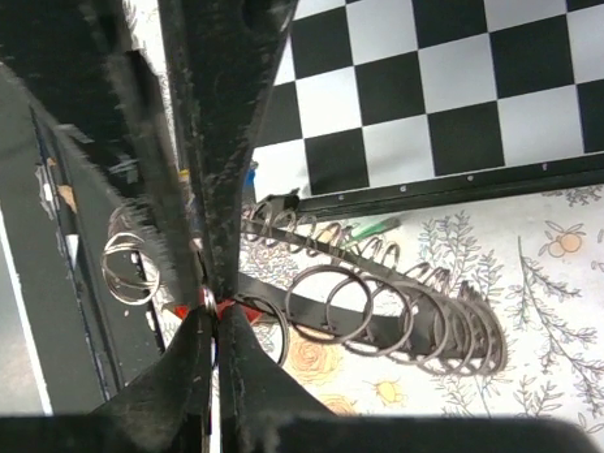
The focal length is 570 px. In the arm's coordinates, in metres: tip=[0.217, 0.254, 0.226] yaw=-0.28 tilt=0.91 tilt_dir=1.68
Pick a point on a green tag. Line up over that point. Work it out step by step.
Green tag: at (372, 229)
Spot straight below the gripper: (376, 257)
Gap right in the picture ~ -0.001 m
Gap up in the picture ~ 0.016 m
Picture right, in the arm's axes = (cos(yaw), sin(yaw)) = (cos(-0.28), sin(-0.28)) = (0.961, -0.276)
Picture up, in the arm's axes = (-sin(yaw), cos(yaw)) = (0.276, 0.961)
Move = gap right * picture right + gap up * picture up = -0.001 * (0.961, -0.276) + 0.016 * (0.276, 0.961) = (0.003, 0.016) m
Target = tip + move = (0.217, 0.254) + (0.003, 0.016) = (0.220, 0.270) m
Length of the move = sqrt(0.003**2 + 0.016**2) = 0.016 m
Lined up before the move (within 0.02 m)? 0.016 < 0.02, so yes
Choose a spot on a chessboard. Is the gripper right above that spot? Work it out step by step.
Chessboard: at (508, 46)
Spot straight below the gripper: (376, 257)
Gap right in the picture ~ 0.071 m
Gap up in the picture ~ 0.112 m
Picture right, in the arm's axes = (cos(yaw), sin(yaw)) = (cos(-0.28), sin(-0.28)) = (0.961, -0.276)
Picture up, in the arm's axes = (-sin(yaw), cos(yaw)) = (0.276, 0.961)
Move = gap right * picture right + gap up * picture up = 0.071 * (0.961, -0.276) + 0.112 * (0.276, 0.961) = (0.099, 0.088) m
Target = tip + move = (0.217, 0.254) + (0.099, 0.088) = (0.316, 0.342) m
Length of the move = sqrt(0.099**2 + 0.088**2) = 0.132 m
Lined up (within 0.02 m)? 0.132 >= 0.02, so no
